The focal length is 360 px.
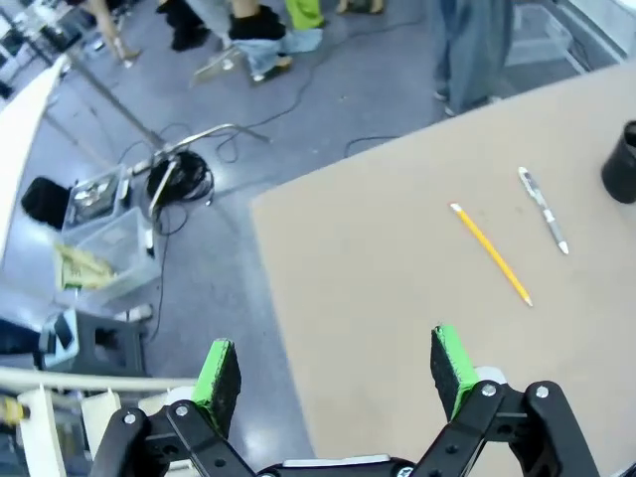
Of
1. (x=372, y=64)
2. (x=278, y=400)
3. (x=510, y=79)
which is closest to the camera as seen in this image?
(x=278, y=400)

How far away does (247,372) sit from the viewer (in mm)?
1432

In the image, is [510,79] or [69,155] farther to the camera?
[69,155]

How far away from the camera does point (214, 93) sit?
7.227 feet

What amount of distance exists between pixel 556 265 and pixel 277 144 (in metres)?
1.636

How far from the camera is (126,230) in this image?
1.819m

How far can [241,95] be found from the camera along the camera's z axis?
2104mm

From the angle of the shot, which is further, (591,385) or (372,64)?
(372,64)

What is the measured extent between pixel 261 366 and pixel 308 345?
1.053 m

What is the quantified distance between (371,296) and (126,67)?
11.612 feet

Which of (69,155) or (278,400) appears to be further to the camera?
(69,155)

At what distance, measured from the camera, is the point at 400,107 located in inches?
68.13

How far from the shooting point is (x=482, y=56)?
1.141 meters

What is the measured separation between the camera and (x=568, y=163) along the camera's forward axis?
450 millimetres

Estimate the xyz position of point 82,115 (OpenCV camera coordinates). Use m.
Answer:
(-2.221, -1.207, 2.762)

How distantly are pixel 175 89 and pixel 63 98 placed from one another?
6.848ft

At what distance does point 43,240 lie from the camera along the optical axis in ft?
7.186

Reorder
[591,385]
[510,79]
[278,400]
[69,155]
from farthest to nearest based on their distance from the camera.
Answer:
[69,155] > [510,79] > [278,400] > [591,385]

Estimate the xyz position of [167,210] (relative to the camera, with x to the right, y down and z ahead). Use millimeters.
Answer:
(-844, -185, 1908)

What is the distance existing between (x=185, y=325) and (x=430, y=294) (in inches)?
55.87

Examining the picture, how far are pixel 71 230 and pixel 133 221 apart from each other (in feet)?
2.048

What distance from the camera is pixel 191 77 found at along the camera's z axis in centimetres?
238.1

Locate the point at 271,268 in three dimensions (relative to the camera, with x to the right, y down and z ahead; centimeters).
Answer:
(-6.7, 3.8, 52.5)
